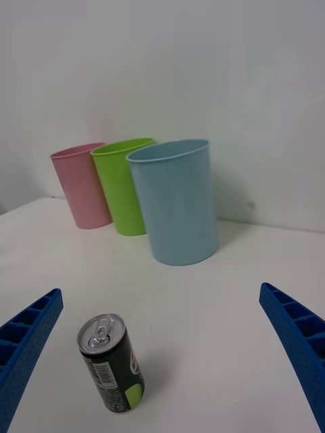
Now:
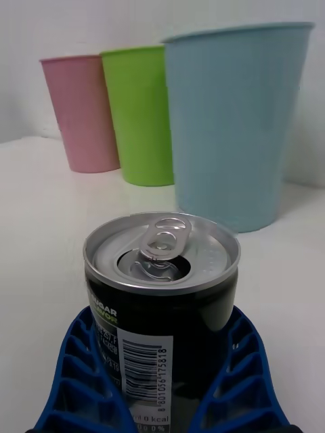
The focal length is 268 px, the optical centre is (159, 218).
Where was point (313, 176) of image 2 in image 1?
[245, 217]
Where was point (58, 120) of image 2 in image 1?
[65, 194]
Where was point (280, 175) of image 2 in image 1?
[209, 226]
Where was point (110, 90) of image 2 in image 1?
[100, 176]
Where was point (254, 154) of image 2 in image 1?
[187, 218]
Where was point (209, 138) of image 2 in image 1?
[159, 211]
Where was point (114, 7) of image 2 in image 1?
[98, 113]
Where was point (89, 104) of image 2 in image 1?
[86, 182]
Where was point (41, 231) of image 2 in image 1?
[62, 277]
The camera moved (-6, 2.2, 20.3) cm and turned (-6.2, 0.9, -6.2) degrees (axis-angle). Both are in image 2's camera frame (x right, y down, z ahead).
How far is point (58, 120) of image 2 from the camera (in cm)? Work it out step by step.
Same point in image 1: (65, 194)
Lens distortion: small
With the camera's turn undone = (65, 194) rotated by (6.2, -0.9, 6.2) degrees = (63, 154)
Parallax in y = 154 - 120 = 34 px
Pixels from centre = 154 - 218 = -64 px
Depth = (focal length * move down - pixels from centre * move ahead) / parallax = (268 * 2.2 - (-64) * 20.3) / 34 = (589.6 - (-1299.2)) / 34 = 1888.8 / 34 = 55.6 cm
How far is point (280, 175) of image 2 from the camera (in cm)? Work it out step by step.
Same point in image 1: (209, 226)
Lens distortion: small
With the camera's turn undone = (209, 226) rotated by (6.2, -0.9, 6.2) degrees = (205, 202)
Parallax in x = 205 - 280 = -75 px
Pixels from centre = 205 - 159 = 46 px
Depth = (focal length * move right - pixels from centre * move ahead) / parallax = (268 * (-6) - 46 * 20.3) / (-75) = (-1608 - 933.8) / (-75) = -2541.8 / (-75) = 33.9 cm
